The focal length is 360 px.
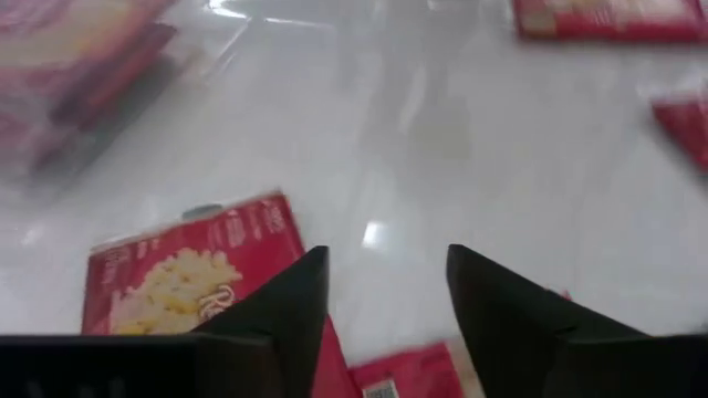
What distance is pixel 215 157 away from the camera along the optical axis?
25.3cm

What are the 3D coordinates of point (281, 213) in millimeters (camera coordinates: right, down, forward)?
(-43, 6, 204)

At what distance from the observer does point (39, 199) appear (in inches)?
9.09

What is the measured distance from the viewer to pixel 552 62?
0.31 m

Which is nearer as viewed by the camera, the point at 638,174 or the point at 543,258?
the point at 543,258

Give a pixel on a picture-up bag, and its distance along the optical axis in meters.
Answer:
(188,275), 0.179 meters

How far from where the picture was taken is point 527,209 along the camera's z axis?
0.22 m

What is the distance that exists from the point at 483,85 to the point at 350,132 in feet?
0.40

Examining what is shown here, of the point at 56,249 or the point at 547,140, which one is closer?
the point at 56,249

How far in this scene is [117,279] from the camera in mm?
179

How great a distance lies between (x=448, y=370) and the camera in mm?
149

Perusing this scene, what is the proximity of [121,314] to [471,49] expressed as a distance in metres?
0.34

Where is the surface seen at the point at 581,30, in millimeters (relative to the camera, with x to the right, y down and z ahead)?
(201, -154, 317)

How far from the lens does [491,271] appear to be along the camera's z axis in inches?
3.27

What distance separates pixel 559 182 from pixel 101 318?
0.875ft

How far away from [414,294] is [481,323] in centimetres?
10.4

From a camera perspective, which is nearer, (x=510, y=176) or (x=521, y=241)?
(x=521, y=241)

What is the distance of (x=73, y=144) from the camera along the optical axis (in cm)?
23.5
